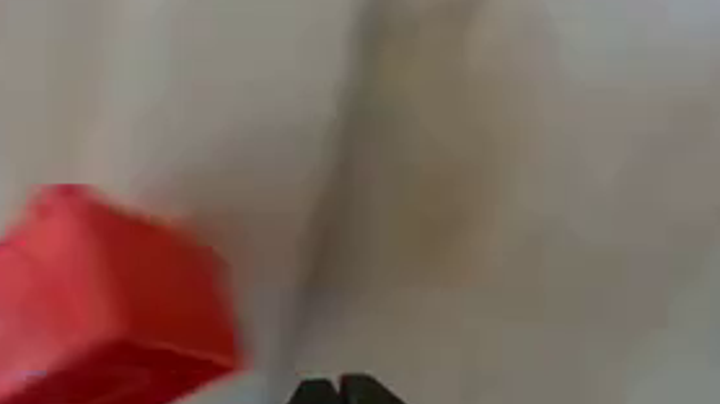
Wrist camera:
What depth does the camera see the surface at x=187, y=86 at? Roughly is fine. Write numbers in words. Eleven centimetres.
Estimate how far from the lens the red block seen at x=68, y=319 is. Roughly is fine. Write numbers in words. Nine centimetres.
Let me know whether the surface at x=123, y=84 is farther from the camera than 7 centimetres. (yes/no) Yes.
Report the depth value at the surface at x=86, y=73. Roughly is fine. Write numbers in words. Eleven centimetres.
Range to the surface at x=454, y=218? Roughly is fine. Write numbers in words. Twelve centimetres.
